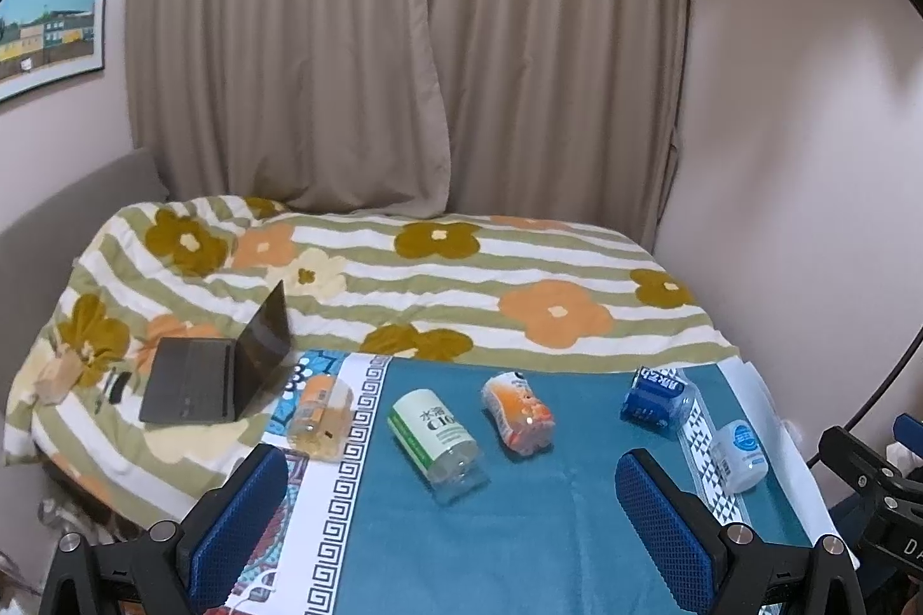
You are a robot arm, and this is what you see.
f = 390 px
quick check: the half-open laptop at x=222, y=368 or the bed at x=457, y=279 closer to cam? The half-open laptop.
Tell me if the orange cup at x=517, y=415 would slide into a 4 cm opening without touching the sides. No.
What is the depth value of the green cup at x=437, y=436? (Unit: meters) 0.37 m.
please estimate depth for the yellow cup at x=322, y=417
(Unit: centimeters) 38 cm.
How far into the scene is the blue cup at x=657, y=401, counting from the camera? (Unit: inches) 17 in.
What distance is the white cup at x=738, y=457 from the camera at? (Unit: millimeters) 357 mm.
